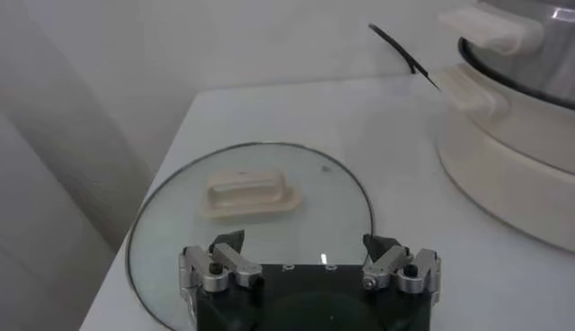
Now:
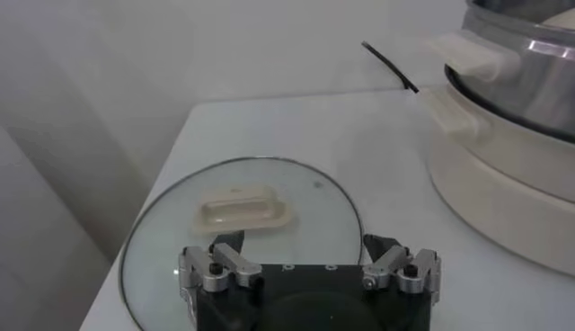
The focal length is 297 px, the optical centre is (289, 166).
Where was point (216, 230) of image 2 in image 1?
[223, 215]
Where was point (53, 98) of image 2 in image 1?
[54, 86]
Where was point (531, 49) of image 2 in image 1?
[555, 17]
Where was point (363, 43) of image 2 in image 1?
[370, 25]
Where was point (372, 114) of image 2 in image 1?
[379, 99]
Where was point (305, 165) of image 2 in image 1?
[311, 149]
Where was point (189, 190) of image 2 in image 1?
[194, 175]
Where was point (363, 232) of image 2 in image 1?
[373, 215]
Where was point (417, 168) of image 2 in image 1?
[426, 152]
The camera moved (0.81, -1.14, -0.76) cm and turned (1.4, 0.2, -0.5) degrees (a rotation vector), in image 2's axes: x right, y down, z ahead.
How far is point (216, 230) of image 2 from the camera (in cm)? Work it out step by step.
Match in image 1: (223, 215)
Lens distortion: small
With the camera's turn undone = (223, 215) rotated by (-1.4, -0.2, 0.5) degrees = (221, 222)
Disparity in y = 222 - 230 = -8 px, too small to triangulate
Depth by eye ≈ 32.4 cm
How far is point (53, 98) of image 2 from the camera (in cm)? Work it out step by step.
Match in image 1: (54, 86)
Lens distortion: small
With the camera's turn undone = (54, 86) rotated by (-1.4, -0.2, 0.5) degrees = (54, 91)
Disparity in y = 91 - 98 = -7 px, too small to triangulate
Depth by eye ≈ 58.7 cm
